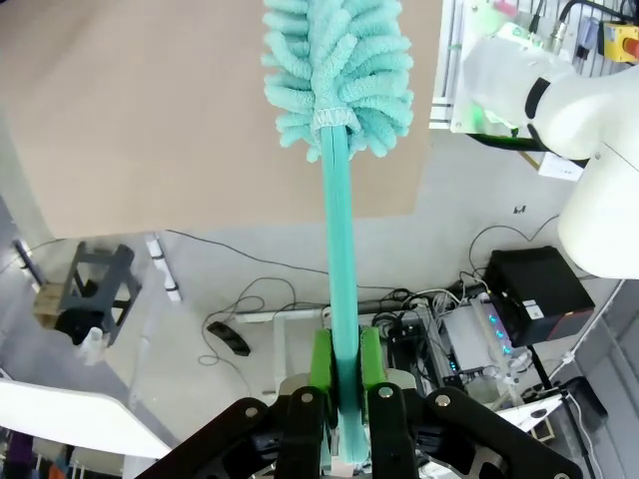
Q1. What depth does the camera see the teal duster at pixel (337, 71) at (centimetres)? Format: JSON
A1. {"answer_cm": 11}

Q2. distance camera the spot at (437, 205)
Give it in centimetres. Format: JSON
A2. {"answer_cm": 158}

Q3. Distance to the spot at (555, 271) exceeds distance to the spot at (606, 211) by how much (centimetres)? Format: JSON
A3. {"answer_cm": 141}

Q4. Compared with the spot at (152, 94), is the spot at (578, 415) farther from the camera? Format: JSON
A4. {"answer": true}

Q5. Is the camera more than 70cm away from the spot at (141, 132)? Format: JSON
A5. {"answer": false}

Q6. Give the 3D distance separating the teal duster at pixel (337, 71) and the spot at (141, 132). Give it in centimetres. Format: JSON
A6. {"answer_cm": 39}

